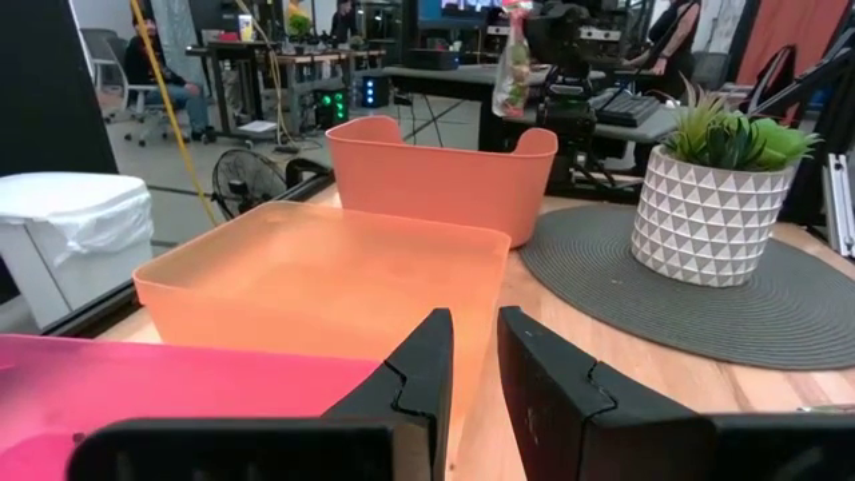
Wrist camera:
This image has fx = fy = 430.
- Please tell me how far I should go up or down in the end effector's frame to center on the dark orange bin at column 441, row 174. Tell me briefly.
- The gripper should go 34mm down.
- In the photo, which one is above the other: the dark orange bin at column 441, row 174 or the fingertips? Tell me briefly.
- The dark orange bin at column 441, row 174 appears above the fingertips in the photo.
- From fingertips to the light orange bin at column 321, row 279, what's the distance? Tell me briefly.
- About 351mm.
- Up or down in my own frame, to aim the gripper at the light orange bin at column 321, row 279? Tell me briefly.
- Move the gripper down.
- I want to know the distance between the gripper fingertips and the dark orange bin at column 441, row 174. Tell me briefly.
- Something like 378mm.
